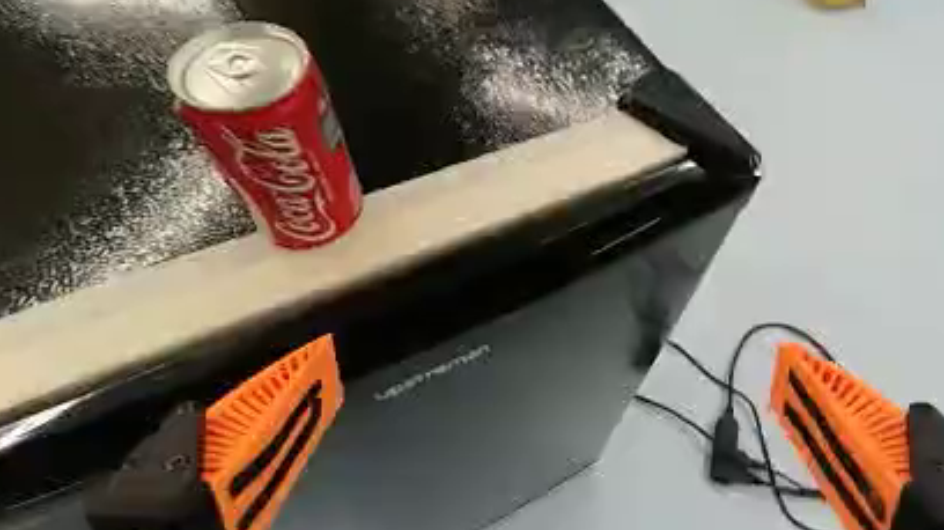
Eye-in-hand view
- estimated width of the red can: 54 mm
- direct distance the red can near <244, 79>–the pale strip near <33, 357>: 173 mm
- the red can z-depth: 234 mm
